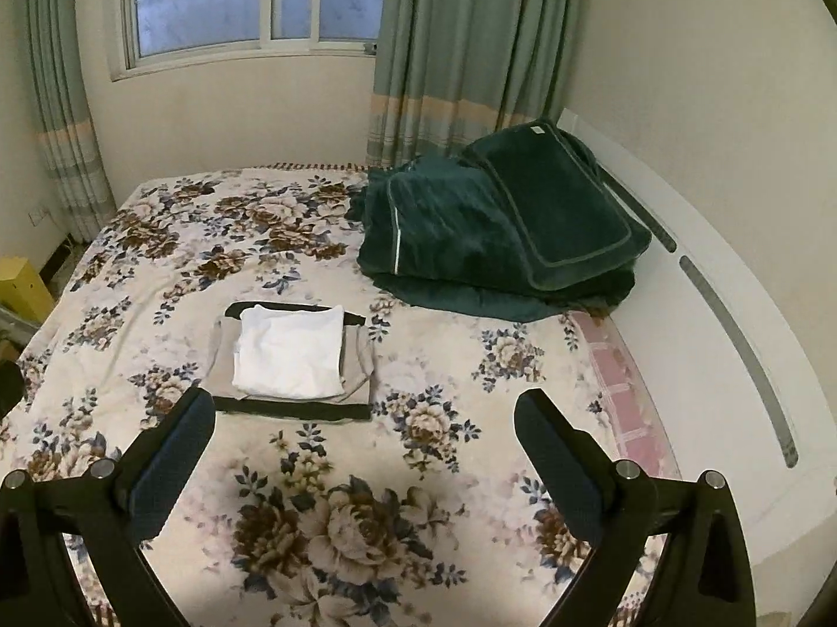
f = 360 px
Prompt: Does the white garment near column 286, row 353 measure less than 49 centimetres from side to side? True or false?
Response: True

